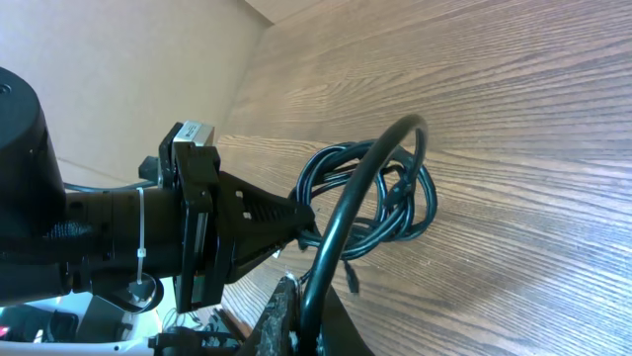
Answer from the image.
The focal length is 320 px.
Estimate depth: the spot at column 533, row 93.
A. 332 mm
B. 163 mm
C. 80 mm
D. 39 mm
A.
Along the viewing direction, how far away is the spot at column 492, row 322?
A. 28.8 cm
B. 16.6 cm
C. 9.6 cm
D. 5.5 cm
A.
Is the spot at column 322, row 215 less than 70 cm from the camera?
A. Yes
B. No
A.
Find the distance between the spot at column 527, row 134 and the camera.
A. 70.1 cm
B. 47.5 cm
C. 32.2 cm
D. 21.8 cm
C.
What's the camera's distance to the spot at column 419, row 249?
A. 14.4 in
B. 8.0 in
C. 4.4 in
A.
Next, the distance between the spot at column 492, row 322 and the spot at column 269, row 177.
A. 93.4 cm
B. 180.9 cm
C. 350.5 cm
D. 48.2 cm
D.
